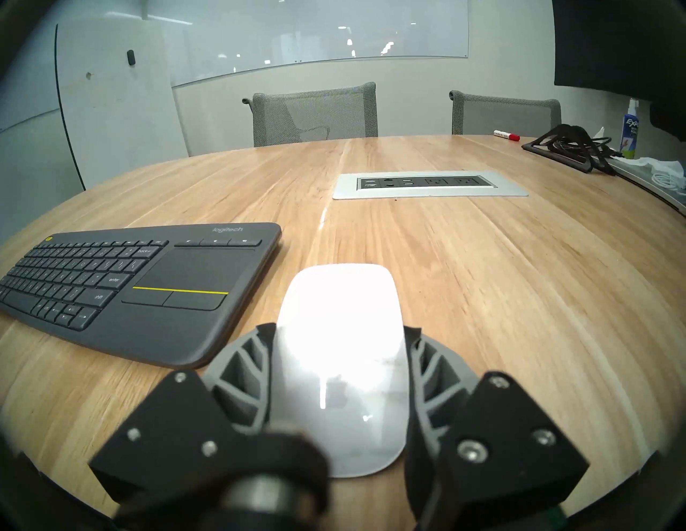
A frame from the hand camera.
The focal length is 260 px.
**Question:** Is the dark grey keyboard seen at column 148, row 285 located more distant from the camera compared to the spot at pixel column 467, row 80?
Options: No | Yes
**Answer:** No

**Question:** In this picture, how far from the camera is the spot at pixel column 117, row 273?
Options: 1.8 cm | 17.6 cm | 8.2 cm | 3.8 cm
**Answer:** 17.6 cm

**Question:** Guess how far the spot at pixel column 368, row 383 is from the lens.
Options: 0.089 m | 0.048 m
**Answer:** 0.089 m

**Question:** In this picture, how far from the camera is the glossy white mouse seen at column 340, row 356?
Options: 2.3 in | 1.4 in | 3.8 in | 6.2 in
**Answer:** 3.8 in

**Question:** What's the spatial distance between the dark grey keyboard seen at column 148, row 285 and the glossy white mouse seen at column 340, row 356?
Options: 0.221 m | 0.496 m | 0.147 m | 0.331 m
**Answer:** 0.147 m

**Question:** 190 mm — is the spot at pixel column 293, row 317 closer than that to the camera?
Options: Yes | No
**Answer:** Yes

